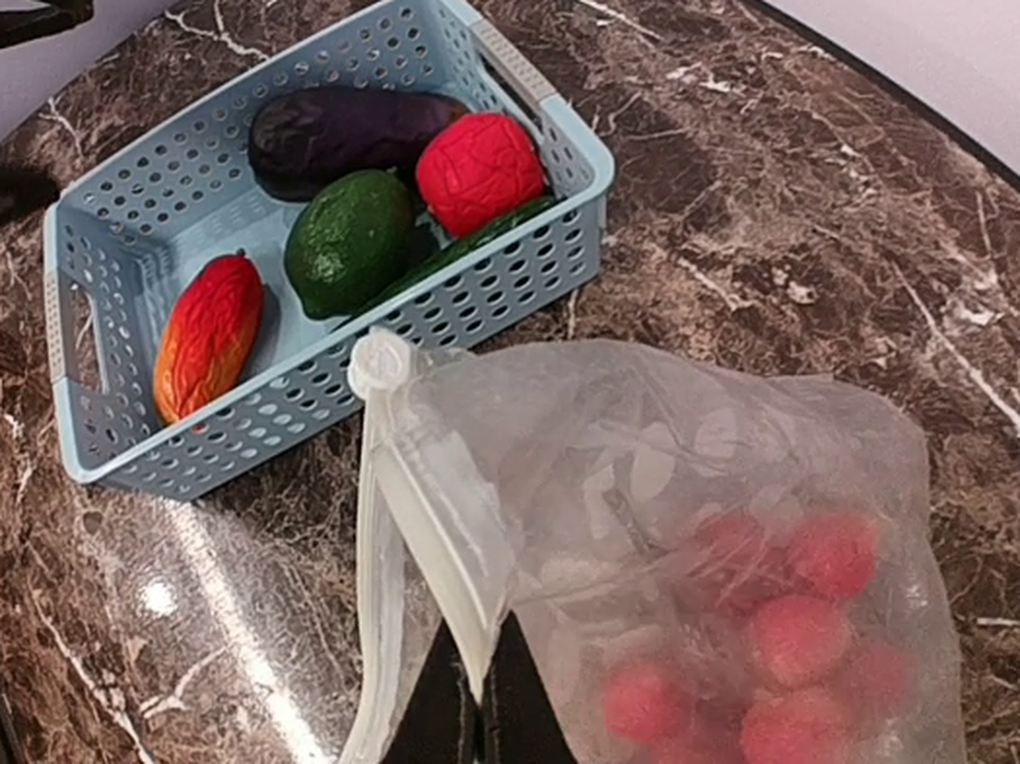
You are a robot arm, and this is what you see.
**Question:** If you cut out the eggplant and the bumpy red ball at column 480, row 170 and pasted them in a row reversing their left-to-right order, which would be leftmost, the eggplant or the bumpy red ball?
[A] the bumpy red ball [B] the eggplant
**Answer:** A

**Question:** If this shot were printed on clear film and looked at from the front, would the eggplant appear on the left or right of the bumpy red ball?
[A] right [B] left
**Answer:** B

